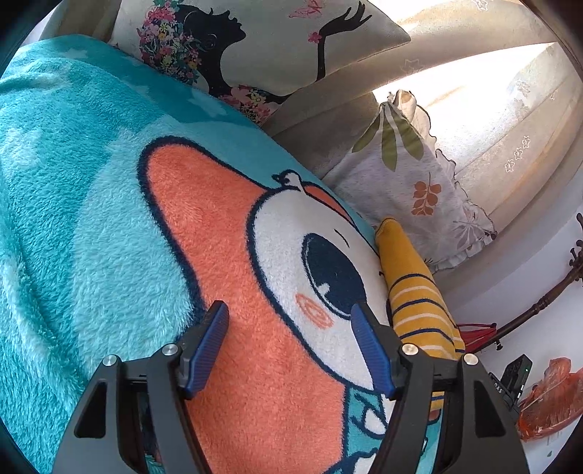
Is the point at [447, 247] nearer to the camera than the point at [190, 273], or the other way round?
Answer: Closer: the point at [190, 273]
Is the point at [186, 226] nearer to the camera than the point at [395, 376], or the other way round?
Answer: Closer: the point at [395, 376]
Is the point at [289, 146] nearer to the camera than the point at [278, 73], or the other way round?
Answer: Closer: the point at [278, 73]
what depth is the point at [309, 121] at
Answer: That's 35.2 centimetres.
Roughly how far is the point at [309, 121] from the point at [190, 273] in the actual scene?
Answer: Just about 34.1 centimetres.
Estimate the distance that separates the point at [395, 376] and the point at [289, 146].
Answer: Just about 40.3 centimetres.
